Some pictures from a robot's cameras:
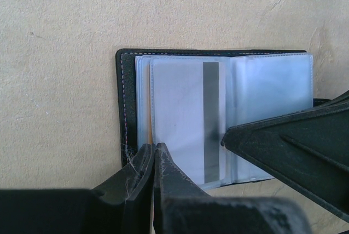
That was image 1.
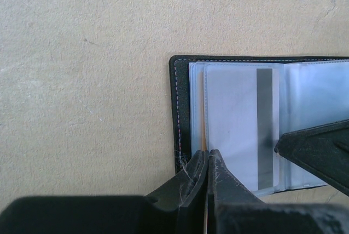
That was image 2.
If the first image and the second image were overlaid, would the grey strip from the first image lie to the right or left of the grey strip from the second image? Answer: left
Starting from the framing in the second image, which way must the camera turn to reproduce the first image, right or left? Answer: right
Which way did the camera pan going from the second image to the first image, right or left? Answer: right
